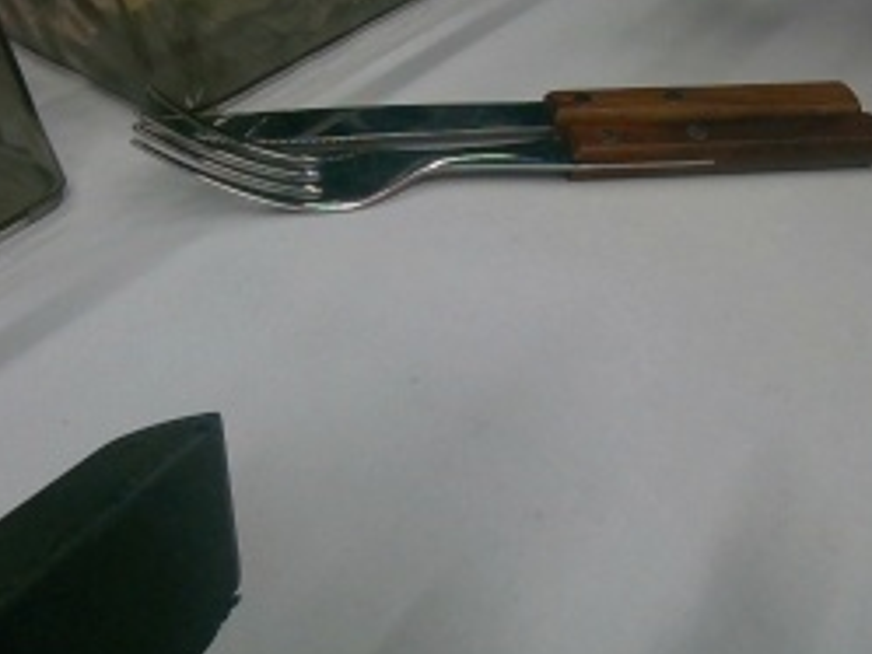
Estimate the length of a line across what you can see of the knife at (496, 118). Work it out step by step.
True span: about 17.8 cm
Edges: (237, 137), (852, 93)
Span in pixels = sqrt((852 - 237)^2 + (137 - 93)^2) = 617 px
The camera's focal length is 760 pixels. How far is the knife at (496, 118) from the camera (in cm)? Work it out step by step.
Distance = focal length * true span / span in pixels = 760 * 17.8 / 617 = 21.9 cm
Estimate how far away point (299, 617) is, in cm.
12.8
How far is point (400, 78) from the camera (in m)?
0.231
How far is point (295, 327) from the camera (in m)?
0.167
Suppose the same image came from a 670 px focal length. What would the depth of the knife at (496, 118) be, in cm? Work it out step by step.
Distance = focal length * true span / span in pixels = 670 * 17.8 / 617 = 19.3 cm
